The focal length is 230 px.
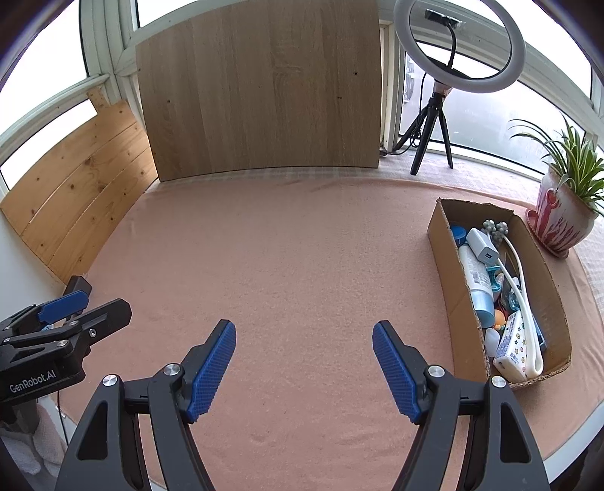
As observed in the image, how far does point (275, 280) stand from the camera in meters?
0.297

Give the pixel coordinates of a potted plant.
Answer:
[562,211]

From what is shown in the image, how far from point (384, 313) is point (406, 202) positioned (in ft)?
0.729

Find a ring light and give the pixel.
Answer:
(458, 45)

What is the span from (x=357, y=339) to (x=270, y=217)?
236mm

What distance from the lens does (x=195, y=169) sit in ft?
1.632

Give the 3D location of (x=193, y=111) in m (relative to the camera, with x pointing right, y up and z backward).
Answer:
(-0.245, 0.336, -0.400)

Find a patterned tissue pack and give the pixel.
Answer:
(510, 347)

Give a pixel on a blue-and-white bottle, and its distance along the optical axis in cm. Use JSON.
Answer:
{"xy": [477, 283], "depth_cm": 21.0}

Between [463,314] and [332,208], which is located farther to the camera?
[332,208]

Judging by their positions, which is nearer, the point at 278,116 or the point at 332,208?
the point at 332,208

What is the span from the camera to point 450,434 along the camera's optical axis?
0.041 meters

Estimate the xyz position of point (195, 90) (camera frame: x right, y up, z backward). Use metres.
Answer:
(-0.235, 0.375, -0.366)

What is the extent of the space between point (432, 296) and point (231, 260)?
0.908 feet

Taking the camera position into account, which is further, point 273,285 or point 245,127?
point 245,127

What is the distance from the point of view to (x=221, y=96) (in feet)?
1.244

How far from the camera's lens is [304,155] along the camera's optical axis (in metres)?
0.461

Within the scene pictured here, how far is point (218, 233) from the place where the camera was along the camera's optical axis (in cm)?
36.3

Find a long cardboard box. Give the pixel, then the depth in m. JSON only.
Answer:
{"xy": [441, 241], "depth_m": 0.269}

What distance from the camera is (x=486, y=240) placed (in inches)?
9.47

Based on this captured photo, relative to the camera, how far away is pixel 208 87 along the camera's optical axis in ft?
1.192

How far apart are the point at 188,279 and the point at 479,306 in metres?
0.371

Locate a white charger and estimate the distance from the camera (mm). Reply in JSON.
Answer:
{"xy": [481, 250], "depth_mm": 231}
